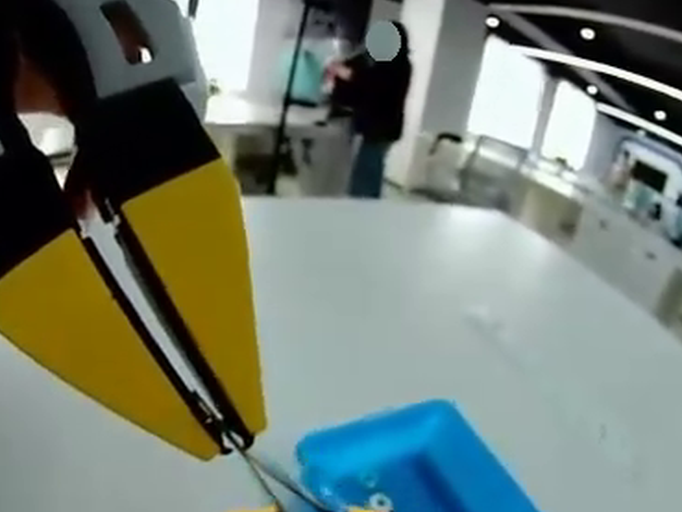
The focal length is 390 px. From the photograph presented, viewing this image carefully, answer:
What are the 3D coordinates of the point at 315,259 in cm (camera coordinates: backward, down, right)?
(-56.1, 0.5, -3.7)

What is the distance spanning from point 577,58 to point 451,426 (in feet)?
16.074

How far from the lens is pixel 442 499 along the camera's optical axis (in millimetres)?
242

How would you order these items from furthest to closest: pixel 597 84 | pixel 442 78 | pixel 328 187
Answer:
1. pixel 597 84
2. pixel 442 78
3. pixel 328 187

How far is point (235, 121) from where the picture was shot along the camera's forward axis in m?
2.043

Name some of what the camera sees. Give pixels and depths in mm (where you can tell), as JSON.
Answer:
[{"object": "blue container", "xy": [472, 483], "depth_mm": 236}, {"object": "tweezers", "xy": [267, 477]}]

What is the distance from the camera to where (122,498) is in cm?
19.3

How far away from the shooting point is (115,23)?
0.227ft

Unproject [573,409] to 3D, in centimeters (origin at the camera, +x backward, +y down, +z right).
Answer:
(-36.9, 16.1, 27.1)

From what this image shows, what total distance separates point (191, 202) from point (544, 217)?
2.890 m

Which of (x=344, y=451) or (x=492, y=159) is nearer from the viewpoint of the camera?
(x=344, y=451)

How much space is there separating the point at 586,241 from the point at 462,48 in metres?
2.372

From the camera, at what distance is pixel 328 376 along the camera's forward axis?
350mm

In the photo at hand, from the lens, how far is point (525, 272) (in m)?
0.707

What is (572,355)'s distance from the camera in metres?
0.471

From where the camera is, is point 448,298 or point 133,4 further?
point 448,298

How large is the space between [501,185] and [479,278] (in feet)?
7.266

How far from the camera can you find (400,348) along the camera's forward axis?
41.0 cm
